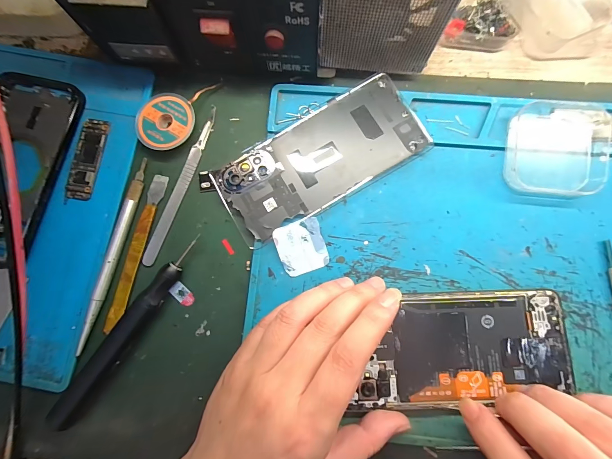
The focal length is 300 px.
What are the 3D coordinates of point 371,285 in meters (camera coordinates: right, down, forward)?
(0.043, 0.037, 0.195)

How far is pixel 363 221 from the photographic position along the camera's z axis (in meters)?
0.218

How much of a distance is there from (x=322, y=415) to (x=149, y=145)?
20.9 centimetres

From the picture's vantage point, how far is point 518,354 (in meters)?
0.194

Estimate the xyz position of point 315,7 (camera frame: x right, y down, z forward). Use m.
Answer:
(0.006, -0.128, 0.172)

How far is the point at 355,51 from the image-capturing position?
8.40 inches

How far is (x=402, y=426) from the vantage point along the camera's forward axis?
181 mm

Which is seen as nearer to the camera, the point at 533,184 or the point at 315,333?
the point at 315,333

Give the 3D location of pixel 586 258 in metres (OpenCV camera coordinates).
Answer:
(0.196, 0.020, 0.208)

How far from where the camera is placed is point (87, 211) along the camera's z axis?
0.722 feet

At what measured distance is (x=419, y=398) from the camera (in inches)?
7.55

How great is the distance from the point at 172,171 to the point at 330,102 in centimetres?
13.2

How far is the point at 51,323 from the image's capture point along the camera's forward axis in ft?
0.679

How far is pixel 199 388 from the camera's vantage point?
0.204 meters

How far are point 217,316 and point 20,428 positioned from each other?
14.1 cm

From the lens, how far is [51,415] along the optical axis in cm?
19.1

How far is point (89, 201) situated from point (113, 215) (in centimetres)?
2.1

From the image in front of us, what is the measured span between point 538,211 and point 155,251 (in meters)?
0.279

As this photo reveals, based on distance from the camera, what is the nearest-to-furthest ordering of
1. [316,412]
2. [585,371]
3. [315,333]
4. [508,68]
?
[316,412]
[315,333]
[585,371]
[508,68]

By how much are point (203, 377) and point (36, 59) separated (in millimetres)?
277

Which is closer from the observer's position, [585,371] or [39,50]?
[585,371]

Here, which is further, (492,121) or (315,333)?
(492,121)

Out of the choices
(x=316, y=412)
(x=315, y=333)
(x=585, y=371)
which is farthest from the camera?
(x=585, y=371)
